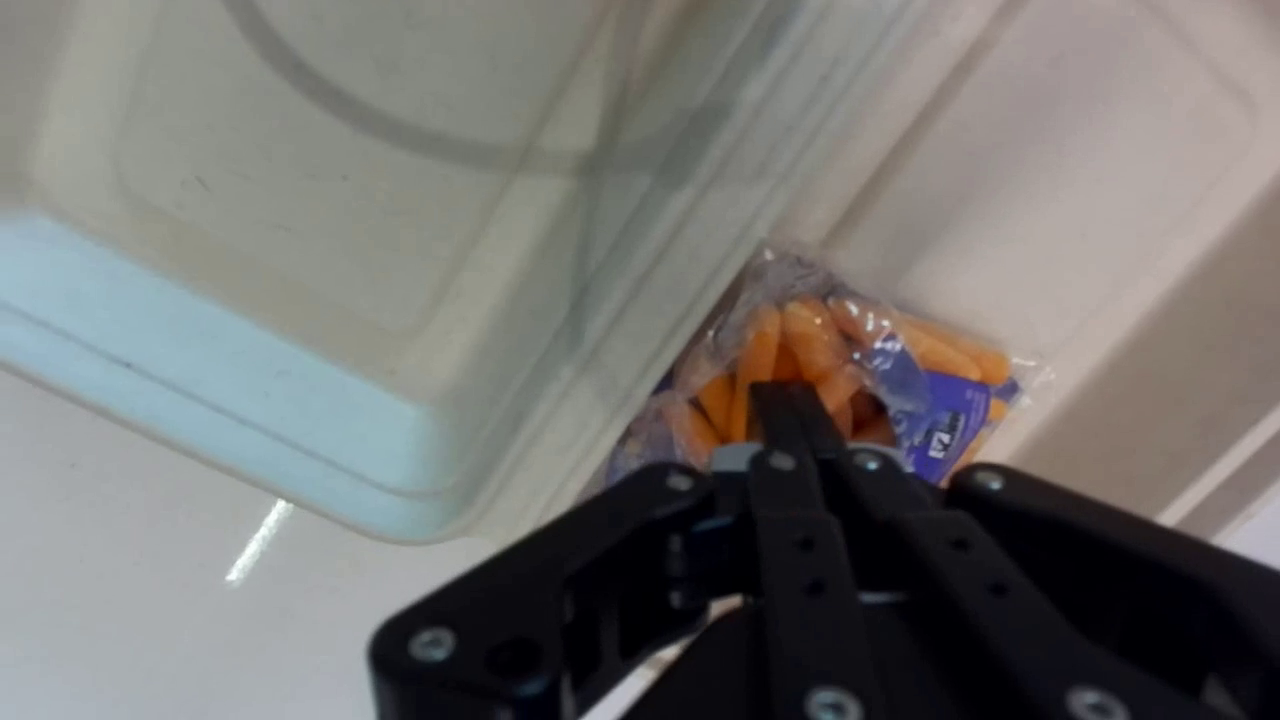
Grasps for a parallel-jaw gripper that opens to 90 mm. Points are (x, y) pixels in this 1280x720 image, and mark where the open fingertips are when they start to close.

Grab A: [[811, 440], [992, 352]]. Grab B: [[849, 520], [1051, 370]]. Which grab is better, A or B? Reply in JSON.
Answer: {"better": "A", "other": "misses"}

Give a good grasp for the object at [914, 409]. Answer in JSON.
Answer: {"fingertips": [[800, 429], [996, 351]]}

